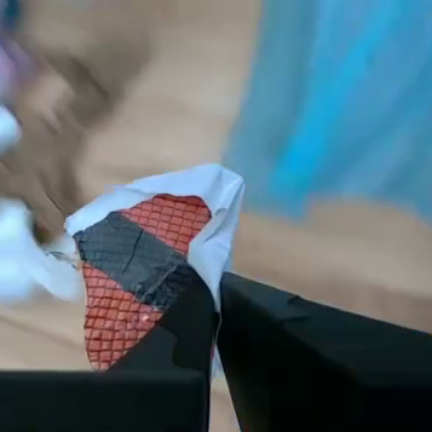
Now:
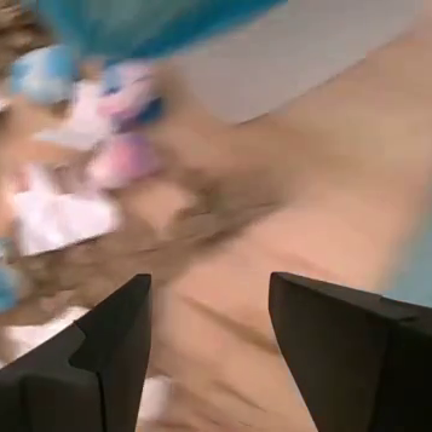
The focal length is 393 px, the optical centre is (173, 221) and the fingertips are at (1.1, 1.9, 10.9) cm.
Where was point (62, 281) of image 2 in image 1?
out of view
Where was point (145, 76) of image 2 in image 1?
out of view
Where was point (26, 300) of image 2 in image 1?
out of view
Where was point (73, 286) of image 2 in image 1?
out of view
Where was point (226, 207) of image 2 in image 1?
[101, 82]
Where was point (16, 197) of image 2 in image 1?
out of view
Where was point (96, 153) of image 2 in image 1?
out of view
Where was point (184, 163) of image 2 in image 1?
[56, 52]
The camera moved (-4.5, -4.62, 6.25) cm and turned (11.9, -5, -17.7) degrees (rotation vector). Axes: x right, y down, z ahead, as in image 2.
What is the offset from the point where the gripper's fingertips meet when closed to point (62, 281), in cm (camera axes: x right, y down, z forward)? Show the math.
Match in image 1: out of view, so can't triangulate
Estimated depth ≈ 30.5 cm
Right of the camera = (x − centre x) × depth ÷ focal length = (62 − 173) × 30.5 ÷ 393 = -8.6 cm
Down from the camera = (y − centre y) × depth ÷ focal length = (281 − 221) × 30.5 ÷ 393 = 4.7 cm
From the fingertips = (right, down, depth) − fingertips = (-8.6, 4.7, 30.5) − (1.1, 1.9, 10.9) = (-9.7, 2.8, 19.6) cm
If I closed now, would that point be between the fingertips? no
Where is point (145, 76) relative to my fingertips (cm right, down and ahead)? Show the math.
Match in image 1: out of view, so can't triangulate
Estimated depth ≈ 30.3 cm
Right of the camera = (x − centre x) × depth ÷ focal length = (145 − 173) × 30.3 ÷ 393 = -2.2 cm
Down from the camera = (y − centre y) × depth ÷ focal length = (76 − 221) × 30.3 ÷ 393 = -11.2 cm
From the fingertips = (right, down, depth) − fingertips = (-2.2, -11.2, 30.3) − (1.1, 1.9, 10.9) = (-3.3, -13.1, 19.4) cm
If I closed now, would that point be between the fingertips? no
